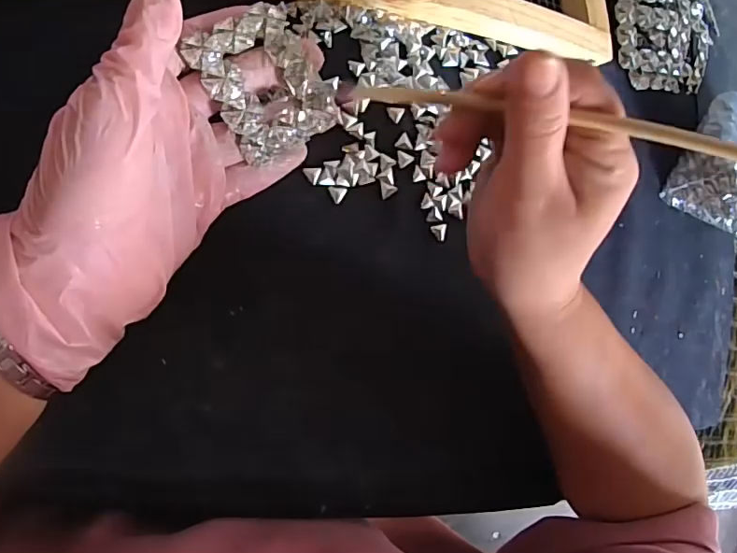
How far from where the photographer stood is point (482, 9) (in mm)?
285

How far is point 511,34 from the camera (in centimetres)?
30.1

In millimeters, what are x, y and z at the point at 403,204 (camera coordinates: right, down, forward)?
(19, -37, 293)

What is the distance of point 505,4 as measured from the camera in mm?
290

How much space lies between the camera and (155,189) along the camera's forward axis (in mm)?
179

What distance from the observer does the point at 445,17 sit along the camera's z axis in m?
0.292

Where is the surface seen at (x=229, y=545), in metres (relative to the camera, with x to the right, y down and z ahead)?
(-0.060, 0.125, 0.239)

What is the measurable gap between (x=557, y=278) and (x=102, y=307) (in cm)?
17.0

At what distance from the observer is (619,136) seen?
19.1 cm

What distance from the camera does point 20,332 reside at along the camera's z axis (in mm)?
154

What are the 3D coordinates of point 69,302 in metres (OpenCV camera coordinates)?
(-0.093, 0.007, 0.163)

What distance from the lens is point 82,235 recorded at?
156mm

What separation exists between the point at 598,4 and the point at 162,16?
0.919 feet

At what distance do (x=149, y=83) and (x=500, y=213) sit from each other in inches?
5.09

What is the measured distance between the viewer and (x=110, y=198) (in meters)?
0.158
